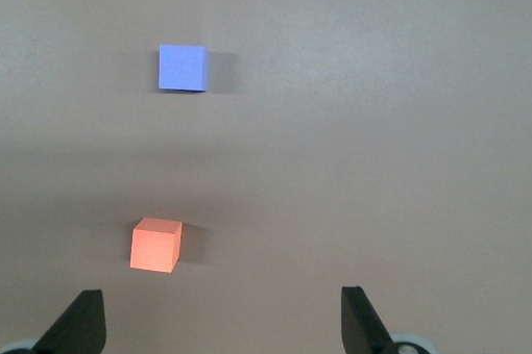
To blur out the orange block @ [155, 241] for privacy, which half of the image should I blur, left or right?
left
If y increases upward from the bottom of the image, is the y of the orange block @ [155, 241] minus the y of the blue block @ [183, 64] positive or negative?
negative
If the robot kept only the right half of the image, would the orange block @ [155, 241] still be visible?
no
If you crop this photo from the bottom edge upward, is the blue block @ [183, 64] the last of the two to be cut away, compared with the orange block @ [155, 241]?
yes
